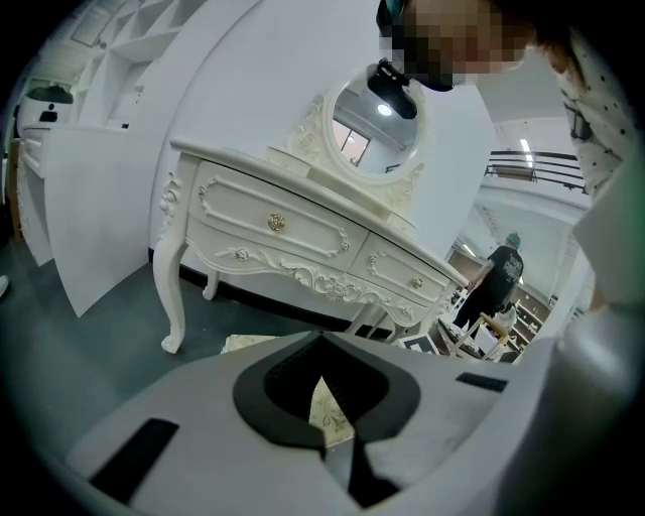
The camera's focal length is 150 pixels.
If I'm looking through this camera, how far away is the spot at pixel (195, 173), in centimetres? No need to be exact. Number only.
23
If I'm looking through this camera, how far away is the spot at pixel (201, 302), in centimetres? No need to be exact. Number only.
71
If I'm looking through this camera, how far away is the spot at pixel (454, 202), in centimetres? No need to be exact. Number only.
76
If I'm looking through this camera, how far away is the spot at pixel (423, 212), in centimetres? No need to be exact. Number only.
75
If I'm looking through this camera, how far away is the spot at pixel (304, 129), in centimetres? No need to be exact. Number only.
53
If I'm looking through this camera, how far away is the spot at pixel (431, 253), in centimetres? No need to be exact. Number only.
37
